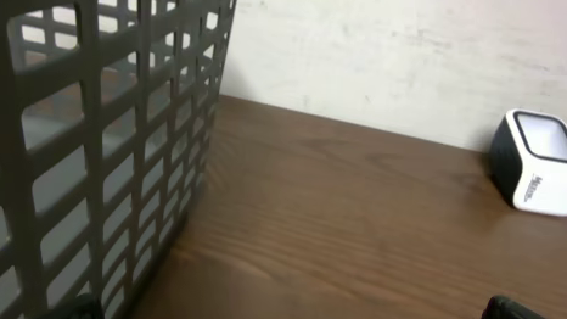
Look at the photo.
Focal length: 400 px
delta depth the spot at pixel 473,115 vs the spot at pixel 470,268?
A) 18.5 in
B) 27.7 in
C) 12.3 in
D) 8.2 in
D
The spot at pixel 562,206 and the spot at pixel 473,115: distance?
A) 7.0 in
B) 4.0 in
A
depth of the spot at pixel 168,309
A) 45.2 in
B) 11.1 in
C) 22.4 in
B
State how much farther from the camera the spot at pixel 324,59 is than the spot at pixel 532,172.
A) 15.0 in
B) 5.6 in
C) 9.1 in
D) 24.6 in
B
